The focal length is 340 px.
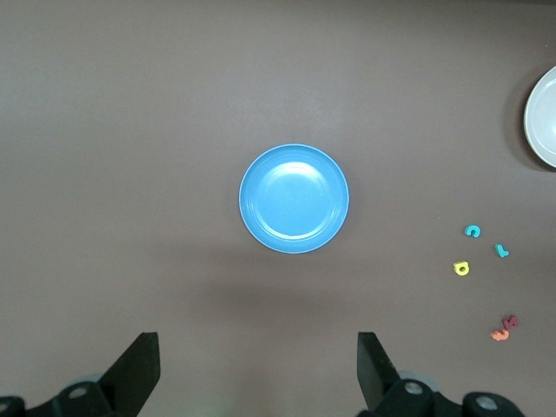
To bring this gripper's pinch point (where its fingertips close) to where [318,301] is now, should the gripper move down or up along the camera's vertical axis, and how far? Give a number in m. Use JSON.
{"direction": "down", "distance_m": 0.112}

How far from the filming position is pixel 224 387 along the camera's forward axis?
0.676 m

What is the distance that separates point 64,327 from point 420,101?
31.87 inches

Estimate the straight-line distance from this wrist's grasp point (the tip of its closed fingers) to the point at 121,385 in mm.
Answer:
67

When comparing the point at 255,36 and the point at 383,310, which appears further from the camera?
the point at 383,310

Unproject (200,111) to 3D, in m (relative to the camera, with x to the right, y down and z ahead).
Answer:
(-0.146, -0.183, 0.611)

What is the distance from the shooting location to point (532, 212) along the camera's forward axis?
2.070ft

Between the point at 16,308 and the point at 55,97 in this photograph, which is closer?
the point at 55,97

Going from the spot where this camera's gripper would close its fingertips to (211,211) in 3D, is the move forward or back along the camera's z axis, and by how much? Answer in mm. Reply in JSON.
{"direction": "forward", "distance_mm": 469}

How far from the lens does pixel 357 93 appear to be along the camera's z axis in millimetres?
606

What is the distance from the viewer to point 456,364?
2.189ft

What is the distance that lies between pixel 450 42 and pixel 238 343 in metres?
0.686

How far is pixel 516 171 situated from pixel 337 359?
49.4cm

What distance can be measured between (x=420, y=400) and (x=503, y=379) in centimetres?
75.5

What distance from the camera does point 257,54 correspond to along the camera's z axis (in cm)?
59.8

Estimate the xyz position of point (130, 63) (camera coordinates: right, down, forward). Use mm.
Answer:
(-270, -267, 601)

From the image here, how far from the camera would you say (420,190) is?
2.056 feet

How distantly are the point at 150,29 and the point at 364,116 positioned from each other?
413 millimetres

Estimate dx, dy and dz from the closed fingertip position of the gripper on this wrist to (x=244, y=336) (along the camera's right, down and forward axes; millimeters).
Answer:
(-61, 183, 499)

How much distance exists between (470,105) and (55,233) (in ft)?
2.665

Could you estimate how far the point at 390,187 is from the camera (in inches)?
24.66

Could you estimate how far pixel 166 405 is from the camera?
68.2 centimetres

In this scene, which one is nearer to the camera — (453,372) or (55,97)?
(55,97)

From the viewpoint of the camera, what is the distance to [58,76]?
1.983 feet

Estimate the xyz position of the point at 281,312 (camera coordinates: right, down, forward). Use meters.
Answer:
(0.001, 0.195, 0.656)
